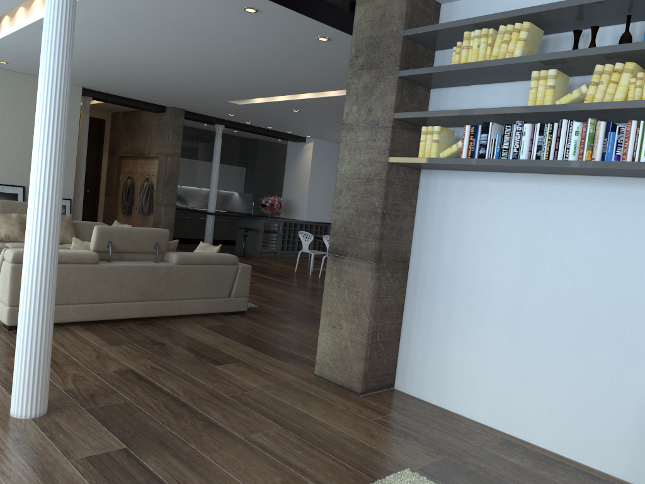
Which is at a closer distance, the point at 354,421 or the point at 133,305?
the point at 354,421

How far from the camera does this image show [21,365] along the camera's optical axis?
314 centimetres

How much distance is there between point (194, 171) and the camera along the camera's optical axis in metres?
14.7

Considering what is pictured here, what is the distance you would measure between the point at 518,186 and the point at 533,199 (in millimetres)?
139

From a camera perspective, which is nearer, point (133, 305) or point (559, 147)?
point (559, 147)

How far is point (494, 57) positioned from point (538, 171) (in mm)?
770

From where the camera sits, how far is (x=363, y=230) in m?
4.19

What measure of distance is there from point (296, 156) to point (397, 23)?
1038 cm

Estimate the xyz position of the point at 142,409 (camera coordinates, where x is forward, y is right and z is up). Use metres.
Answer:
(3.47, -1.12, -1.04)

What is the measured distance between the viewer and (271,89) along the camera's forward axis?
8312 mm

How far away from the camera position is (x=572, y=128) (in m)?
3.16

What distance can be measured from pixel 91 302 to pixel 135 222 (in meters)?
7.47

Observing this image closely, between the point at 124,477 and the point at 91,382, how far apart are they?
1.37m

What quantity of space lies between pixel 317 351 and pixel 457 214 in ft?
5.07

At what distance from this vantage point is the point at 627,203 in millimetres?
3259

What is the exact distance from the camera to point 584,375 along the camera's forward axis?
11.2 feet

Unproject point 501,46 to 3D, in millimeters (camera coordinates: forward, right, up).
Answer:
(3458, 1109, 1211)

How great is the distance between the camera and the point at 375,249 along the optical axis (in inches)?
161

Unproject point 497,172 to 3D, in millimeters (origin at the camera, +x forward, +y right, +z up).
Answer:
(3861, 1208, 481)

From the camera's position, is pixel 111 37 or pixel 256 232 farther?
pixel 256 232

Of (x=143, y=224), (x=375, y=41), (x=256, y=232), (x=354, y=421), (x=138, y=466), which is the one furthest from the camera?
(x=256, y=232)

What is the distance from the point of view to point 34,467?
2.65m

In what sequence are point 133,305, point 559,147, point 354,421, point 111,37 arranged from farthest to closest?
point 111,37
point 133,305
point 354,421
point 559,147
